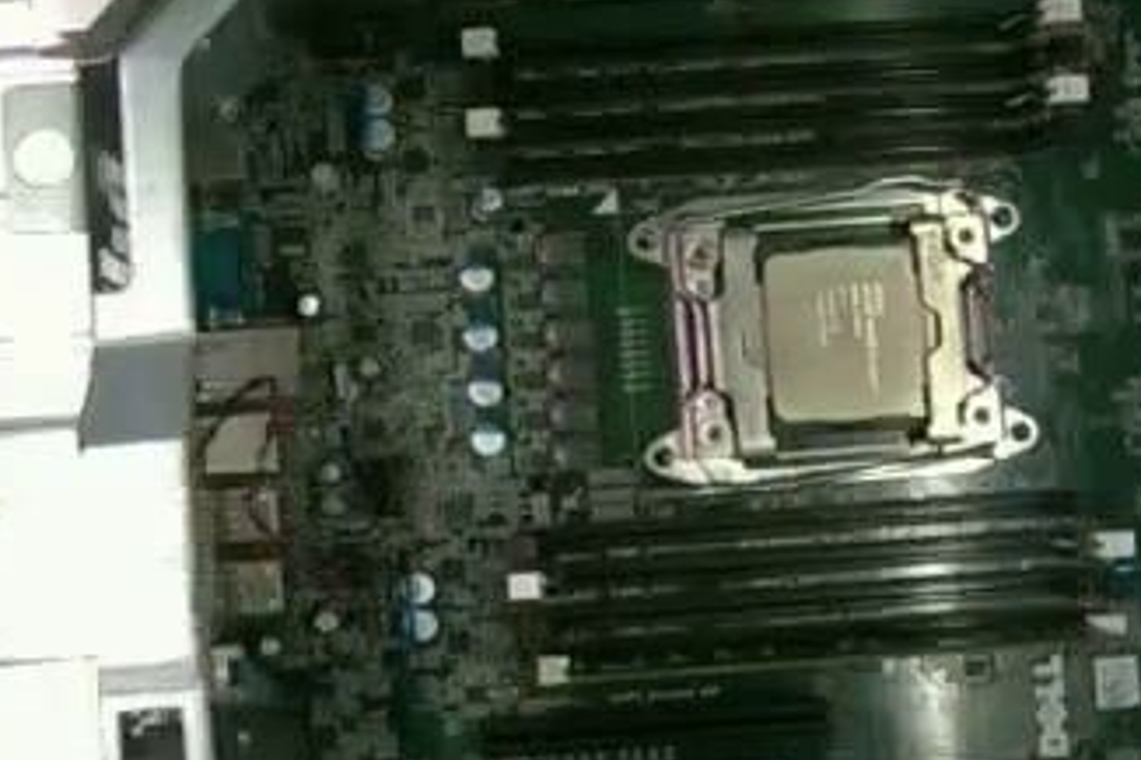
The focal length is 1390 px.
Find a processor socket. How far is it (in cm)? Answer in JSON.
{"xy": [831, 313], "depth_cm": 35.2}
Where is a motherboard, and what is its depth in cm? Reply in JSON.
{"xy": [782, 443], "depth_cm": 35.3}
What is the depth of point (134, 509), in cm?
20.4
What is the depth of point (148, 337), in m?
0.220
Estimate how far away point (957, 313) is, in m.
0.354
